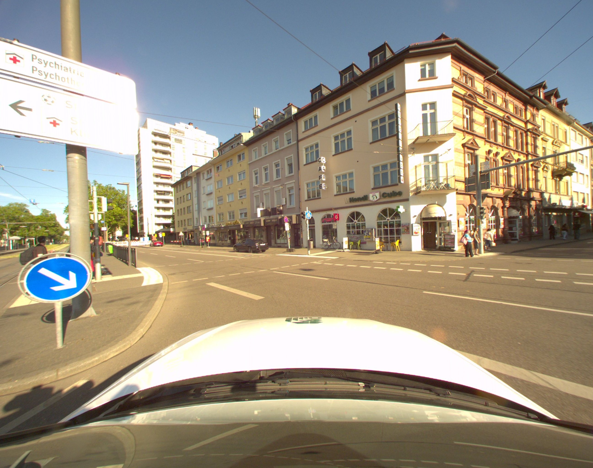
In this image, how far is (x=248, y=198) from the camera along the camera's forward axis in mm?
31746

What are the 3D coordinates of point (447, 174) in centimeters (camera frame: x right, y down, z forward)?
(1054, -415, 1589)

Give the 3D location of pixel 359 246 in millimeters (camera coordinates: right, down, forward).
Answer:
(5013, 1210, 19062)

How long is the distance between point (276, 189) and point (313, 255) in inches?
571

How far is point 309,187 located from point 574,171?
38.1 m

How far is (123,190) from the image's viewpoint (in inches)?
2999

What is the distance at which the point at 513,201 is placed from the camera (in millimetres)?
20813

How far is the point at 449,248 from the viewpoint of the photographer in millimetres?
15507

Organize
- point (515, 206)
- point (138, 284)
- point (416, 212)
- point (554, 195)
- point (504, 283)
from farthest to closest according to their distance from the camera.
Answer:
point (554, 195) → point (515, 206) → point (416, 212) → point (138, 284) → point (504, 283)

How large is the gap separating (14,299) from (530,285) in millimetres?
13288

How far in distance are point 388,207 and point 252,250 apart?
12970mm

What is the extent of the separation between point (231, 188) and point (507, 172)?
110 ft

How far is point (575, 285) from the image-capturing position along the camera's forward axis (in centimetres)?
545

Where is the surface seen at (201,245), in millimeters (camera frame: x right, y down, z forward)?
(-16515, 2052, 36868)

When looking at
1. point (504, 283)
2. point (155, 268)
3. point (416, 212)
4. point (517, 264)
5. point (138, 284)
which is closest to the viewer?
point (504, 283)

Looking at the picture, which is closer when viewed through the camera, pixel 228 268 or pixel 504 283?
pixel 504 283

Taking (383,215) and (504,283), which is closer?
(504,283)

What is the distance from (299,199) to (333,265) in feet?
49.1

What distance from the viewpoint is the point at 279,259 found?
45.4 feet

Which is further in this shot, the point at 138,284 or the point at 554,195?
the point at 554,195

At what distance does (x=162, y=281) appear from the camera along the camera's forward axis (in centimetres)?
714

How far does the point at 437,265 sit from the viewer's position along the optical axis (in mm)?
9429

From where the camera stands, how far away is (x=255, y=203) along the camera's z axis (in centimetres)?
3064
